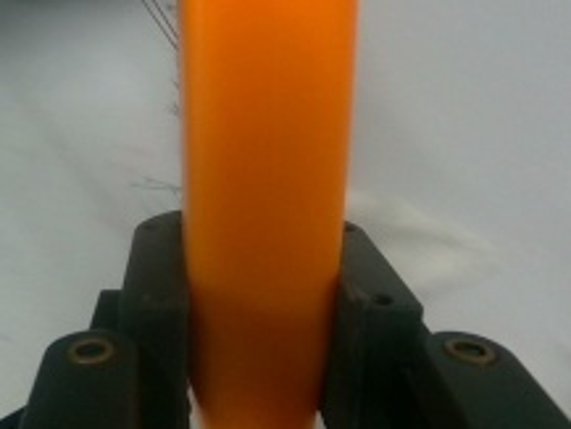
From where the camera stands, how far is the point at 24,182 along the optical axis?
0.166 metres

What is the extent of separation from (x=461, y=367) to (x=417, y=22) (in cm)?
10.3

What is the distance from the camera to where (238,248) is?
3.14 inches

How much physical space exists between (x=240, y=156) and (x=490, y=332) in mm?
82

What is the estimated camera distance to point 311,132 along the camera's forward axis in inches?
3.05

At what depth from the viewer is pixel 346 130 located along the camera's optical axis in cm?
8.2

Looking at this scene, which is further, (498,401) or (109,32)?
(109,32)

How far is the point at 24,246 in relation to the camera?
162 millimetres

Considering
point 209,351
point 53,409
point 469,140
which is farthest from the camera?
point 469,140

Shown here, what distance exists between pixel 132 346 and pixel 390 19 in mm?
114

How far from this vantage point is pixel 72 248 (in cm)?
15.8

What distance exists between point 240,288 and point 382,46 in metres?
0.093

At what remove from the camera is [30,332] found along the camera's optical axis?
15.6 centimetres

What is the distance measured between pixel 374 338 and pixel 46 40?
14.9 cm

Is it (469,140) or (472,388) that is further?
(469,140)

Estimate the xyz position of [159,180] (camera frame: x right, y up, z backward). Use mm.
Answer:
(-35, 10, -157)

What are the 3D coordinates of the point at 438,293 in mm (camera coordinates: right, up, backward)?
(34, -18, -136)

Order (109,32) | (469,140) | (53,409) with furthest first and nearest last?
(109,32)
(469,140)
(53,409)

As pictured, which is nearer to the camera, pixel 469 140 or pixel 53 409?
pixel 53 409

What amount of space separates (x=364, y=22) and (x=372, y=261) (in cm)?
8.5

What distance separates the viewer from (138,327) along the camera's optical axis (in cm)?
7.3

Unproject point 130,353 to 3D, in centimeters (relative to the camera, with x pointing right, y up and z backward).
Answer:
(-1.9, -1.7, -6.9)

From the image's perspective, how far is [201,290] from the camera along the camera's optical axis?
0.273 feet
